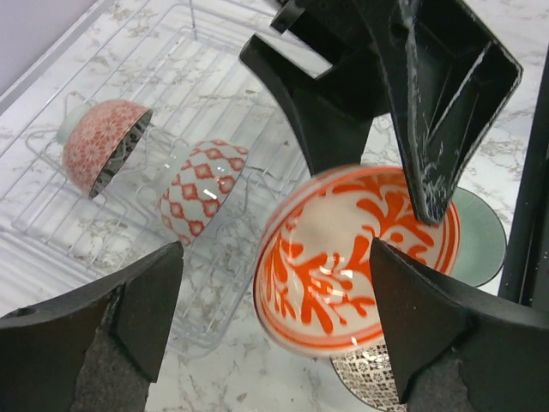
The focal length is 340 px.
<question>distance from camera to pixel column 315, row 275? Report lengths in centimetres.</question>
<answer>~19.9 cm</answer>
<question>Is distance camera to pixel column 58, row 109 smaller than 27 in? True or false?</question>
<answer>True</answer>
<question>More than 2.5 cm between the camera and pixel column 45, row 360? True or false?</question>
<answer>True</answer>
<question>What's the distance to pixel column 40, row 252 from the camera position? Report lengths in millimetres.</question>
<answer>~389 mm</answer>
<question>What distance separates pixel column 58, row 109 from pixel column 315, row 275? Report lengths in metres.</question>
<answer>~0.462 m</answer>
